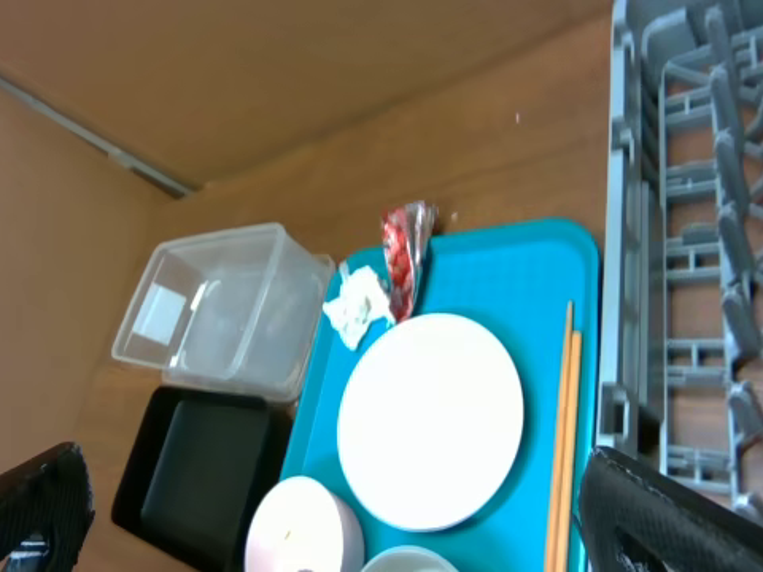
Query: Drag the teal tray at (507, 272) horizontally toward the nearest side edge of the frame. Which of its sides is at the back, right or left?
A) right
B) left
Result: B
Query: Was the camera aimed too far right to have the teal tray at (507, 272) centred?
A) no
B) yes
Result: A
